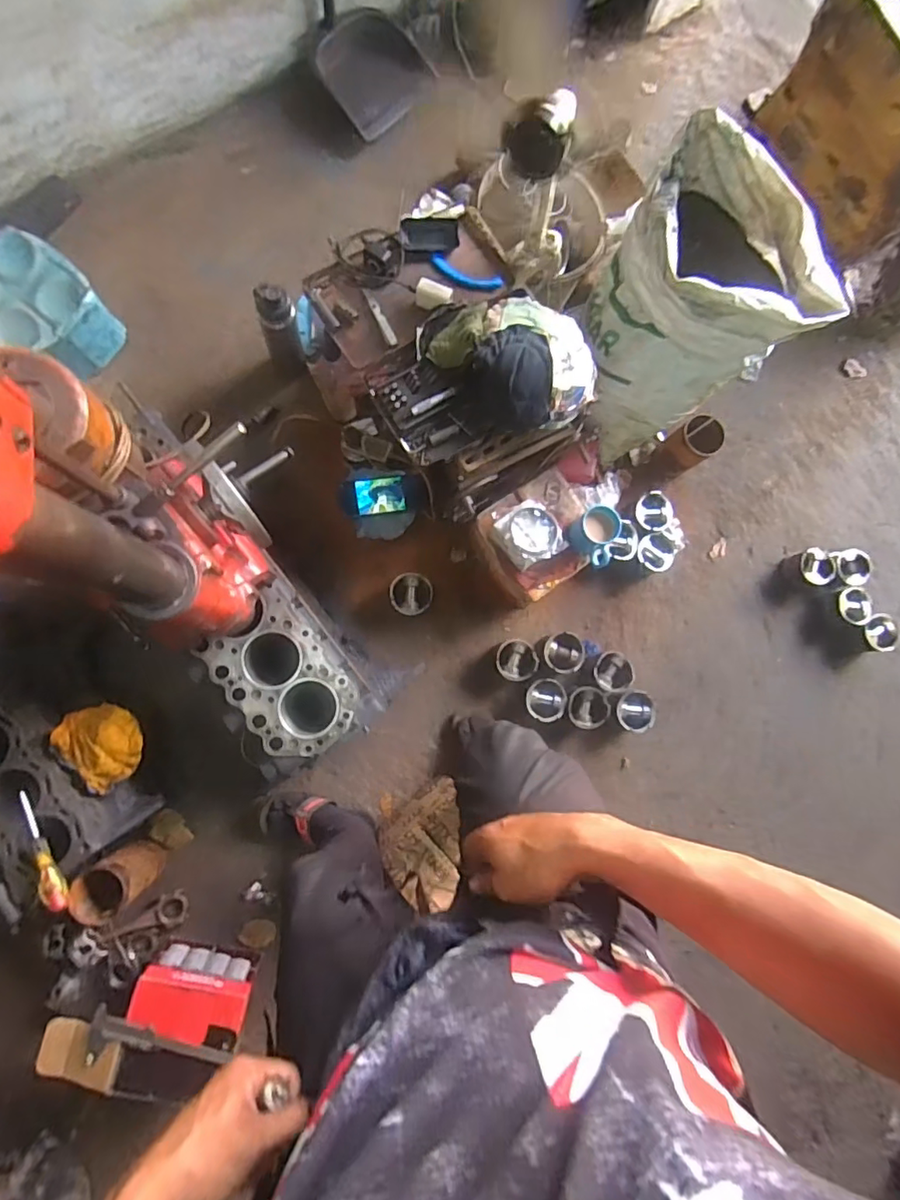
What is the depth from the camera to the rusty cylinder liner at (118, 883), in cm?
108.8
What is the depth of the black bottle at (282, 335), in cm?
120.7
